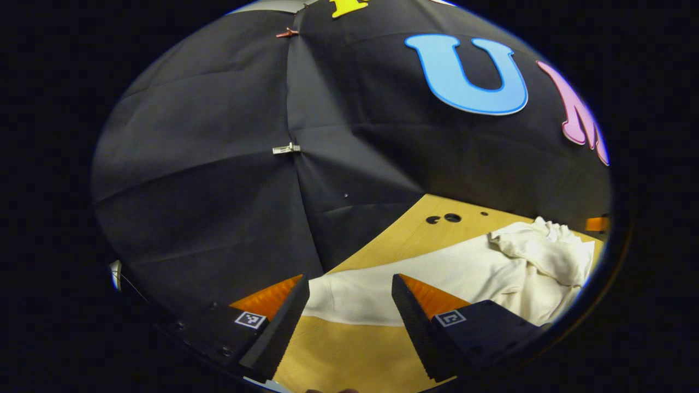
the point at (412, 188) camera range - 59.6 cm
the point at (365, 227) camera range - 69.5 cm
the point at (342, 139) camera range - 60.0 cm
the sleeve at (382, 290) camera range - 26.0 cm
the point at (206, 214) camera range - 43.1 cm
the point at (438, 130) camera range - 41.0 cm
